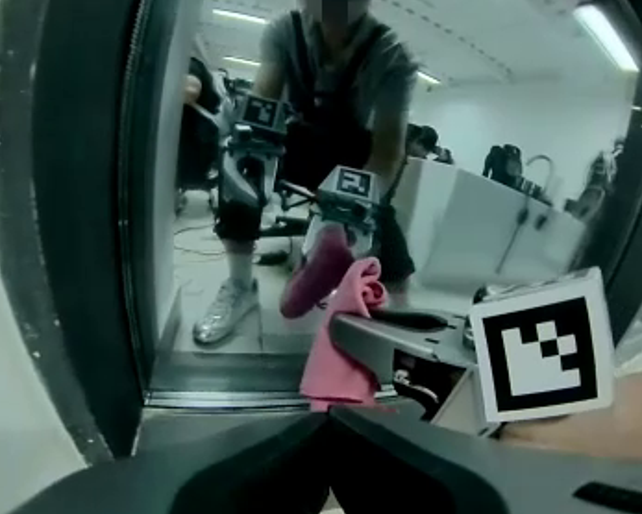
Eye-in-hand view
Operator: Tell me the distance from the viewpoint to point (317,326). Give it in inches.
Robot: roughly 30.9 in
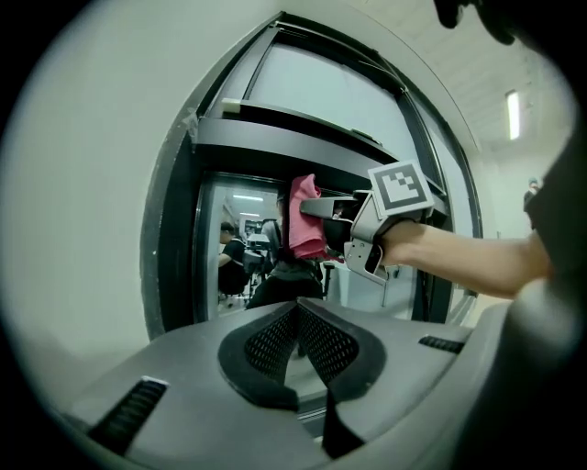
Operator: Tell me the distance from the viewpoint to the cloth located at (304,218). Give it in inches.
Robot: roughly 9.8 in
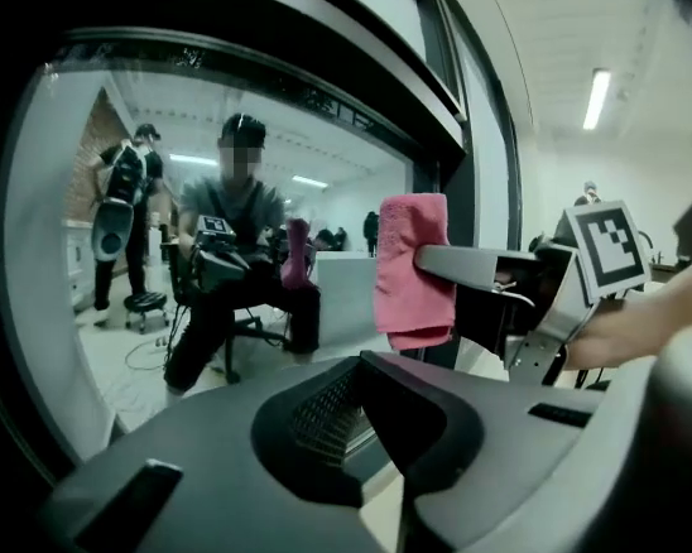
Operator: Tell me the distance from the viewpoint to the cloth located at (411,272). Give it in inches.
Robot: roughly 6.2 in
